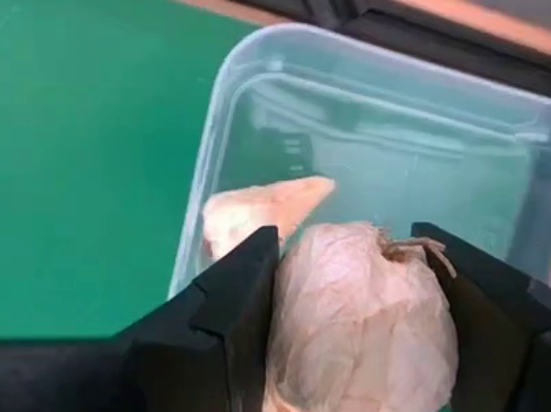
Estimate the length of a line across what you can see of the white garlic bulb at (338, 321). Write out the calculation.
True size ≈ 3.3 cm
Endpoints: (272, 321), (452, 321)
Apparent size = 452 − 272 = 180 px
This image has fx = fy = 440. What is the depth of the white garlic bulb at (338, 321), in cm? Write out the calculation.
Depth = focal length × true size ÷ apparent size = 440 × 3.3 ÷ 180 = 8.1 cm
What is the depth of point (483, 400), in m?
0.07
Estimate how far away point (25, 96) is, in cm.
20.5
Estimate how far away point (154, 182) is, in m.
0.22
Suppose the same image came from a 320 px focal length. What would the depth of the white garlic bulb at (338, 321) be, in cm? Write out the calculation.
Depth = focal length × true size ÷ apparent size = 320 × 3.3 ÷ 180 = 5.9 cm
